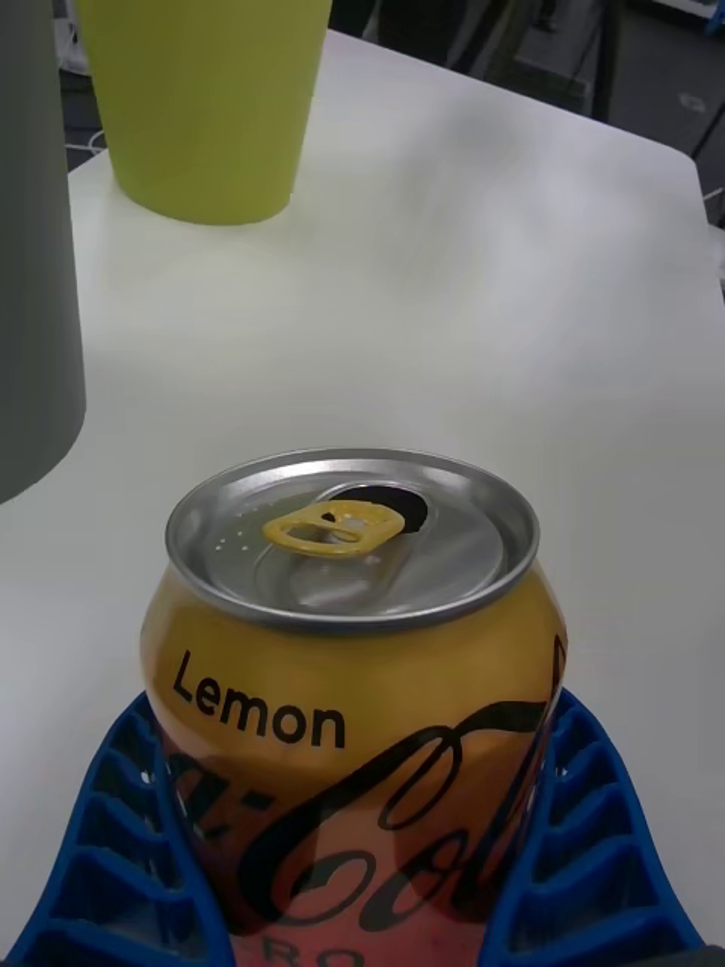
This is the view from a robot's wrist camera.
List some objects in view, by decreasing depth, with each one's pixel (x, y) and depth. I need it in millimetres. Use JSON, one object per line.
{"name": "lime green cup", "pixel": [204, 105], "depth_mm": 424}
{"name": "gray cup", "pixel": [41, 363], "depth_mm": 281}

